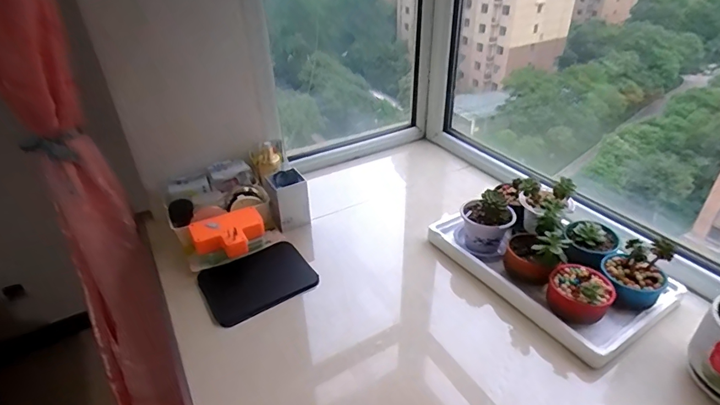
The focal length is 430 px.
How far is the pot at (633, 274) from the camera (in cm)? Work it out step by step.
Endpoints: (601, 260), (670, 260)
Actual size: about 11.8 cm
Size in pixels = 670 - 601 = 69 px
Distance from the camera = focal length * actual size / size in pixels = 430 * 11.8 / 69 = 73.5 cm
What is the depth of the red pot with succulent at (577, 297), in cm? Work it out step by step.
Endpoints: (546, 294), (616, 294)
Actual size: about 11.9 cm
Size in pixels = 616 - 546 = 70 px
Distance from the camera = focal length * actual size / size in pixels = 430 * 11.9 / 70 = 73.1 cm
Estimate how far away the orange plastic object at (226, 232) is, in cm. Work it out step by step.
Endpoints: (193, 246), (264, 225)
Actual size: about 15.3 cm
Size in pixels = sqrt((264 - 193)^2 + (246 - 225)^2) = 74 px
Distance from the camera = focal length * actual size / size in pixels = 430 * 15.3 / 74 = 88.9 cm
